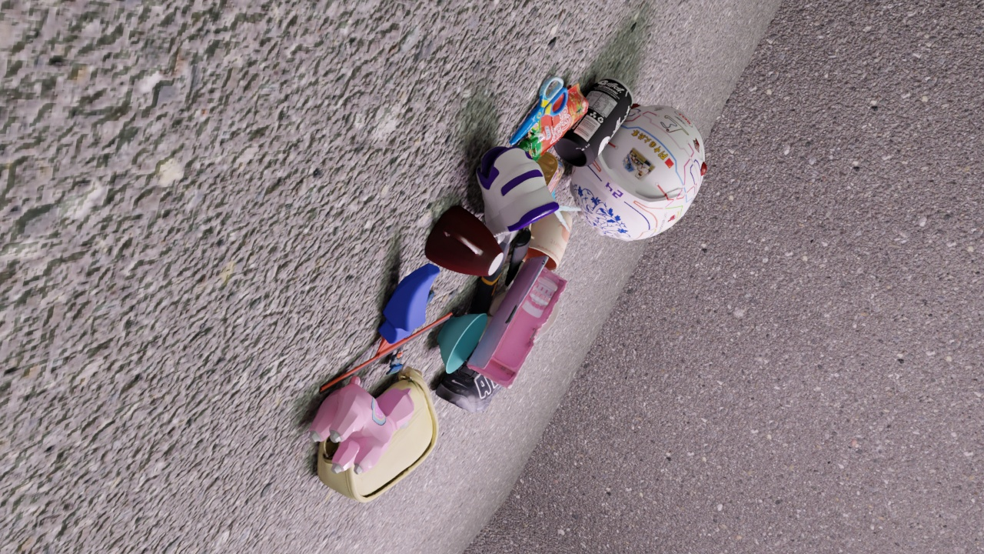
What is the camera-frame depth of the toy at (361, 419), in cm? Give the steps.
Opposite edges: (398, 388), (333, 472)
Physical size parallel to the image plane ≈ 14.4 cm
Apparent size = √((398 − 333)² + (472 − 388)²) = 106 px
Focal length ≈ 710 px
Distance from the camera = focal length × physical size ÷ apparent size = 710 × 14.4 ÷ 106 = 96.5 cm
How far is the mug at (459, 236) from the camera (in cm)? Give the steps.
Opposite edges: (433, 225), (498, 268)
Physical size parallel to the image plane ≈ 10.6 cm
Apparent size = √((498 − 433)² + (268 − 225)²) = 78 px
Distance from the camera = focal length × physical size ÷ apparent size = 710 × 10.6 ÷ 78 = 96.5 cm
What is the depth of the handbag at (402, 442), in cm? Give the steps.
Opposite edges: (320, 481), (428, 387)
Physical size parallel to the image plane ≈ 22.2 cm
Apparent size = √((428 − 320)² + (481 − 387)²) = 143 px
Distance from the camera = focal length × physical size ÷ apparent size = 710 × 22.2 ÷ 143 = 110.2 cm
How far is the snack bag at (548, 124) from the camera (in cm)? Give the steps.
Opposite edges: (578, 84), (530, 156)
Physical size parallel to the image plane ≈ 13.3 cm
Apparent size = √((578 − 530)² + (156 − 84)²) = 87 px
Distance from the camera = focal length × physical size ÷ apparent size = 710 × 13.3 ÷ 87 = 108.5 cm
